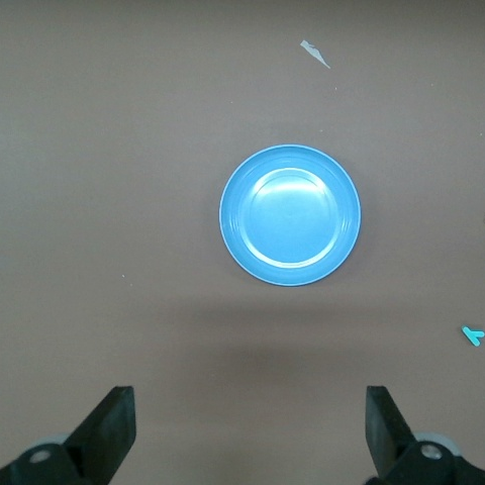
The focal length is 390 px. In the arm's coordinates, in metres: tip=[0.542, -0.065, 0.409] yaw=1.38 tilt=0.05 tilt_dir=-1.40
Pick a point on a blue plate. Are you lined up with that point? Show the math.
Blue plate: at (289, 209)
Spot straight below the gripper: (281, 260)
Offset right in the image ~ 0.012 m
Offset up in the image ~ 0.073 m
Image right, in the arm's axes = (cos(yaw), sin(yaw)) = (cos(1.38), sin(1.38)) = (0.190, 0.982)
Image up, in the arm's axes = (-sin(yaw), cos(yaw)) = (-0.982, 0.190)
Move = offset right * image right + offset up * image up = 0.012 * (0.190, 0.982) + 0.073 * (-0.982, 0.190) = (-0.069, 0.026) m
Goal = tip + move = (0.542, -0.065) + (-0.069, 0.026) = (0.473, -0.039) m
Distance to move = sqrt((-0.069)**2 + 0.026**2) = 0.074 m
Lined up (within 0.02 m)? 0.074 >= 0.02, so no
